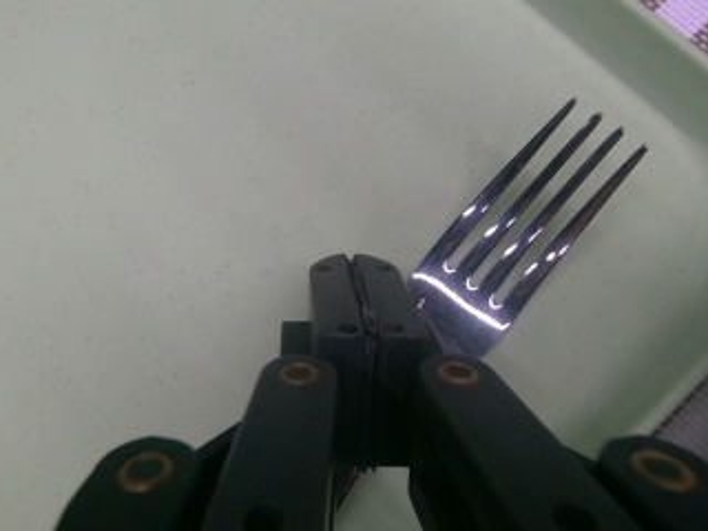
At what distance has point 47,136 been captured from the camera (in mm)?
120

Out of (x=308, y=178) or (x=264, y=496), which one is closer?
(x=264, y=496)

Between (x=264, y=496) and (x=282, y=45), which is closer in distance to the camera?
(x=264, y=496)

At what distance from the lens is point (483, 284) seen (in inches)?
4.14

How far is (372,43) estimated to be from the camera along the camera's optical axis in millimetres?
128

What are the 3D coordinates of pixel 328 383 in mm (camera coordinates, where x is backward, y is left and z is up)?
(-65, 4, -16)

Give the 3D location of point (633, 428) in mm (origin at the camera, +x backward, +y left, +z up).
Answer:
(-94, -52, -30)

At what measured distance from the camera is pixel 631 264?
120mm

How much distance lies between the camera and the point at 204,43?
12.6cm

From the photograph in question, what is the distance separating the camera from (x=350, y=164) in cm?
12.2

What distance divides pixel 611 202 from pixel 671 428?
0.175 ft

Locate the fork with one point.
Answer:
[459,288]

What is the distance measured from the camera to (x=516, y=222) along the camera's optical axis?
4.74 inches

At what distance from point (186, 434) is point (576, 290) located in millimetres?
98

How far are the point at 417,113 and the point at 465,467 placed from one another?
9.3cm

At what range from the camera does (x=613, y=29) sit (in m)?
0.121

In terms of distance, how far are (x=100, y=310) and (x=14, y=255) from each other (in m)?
0.028
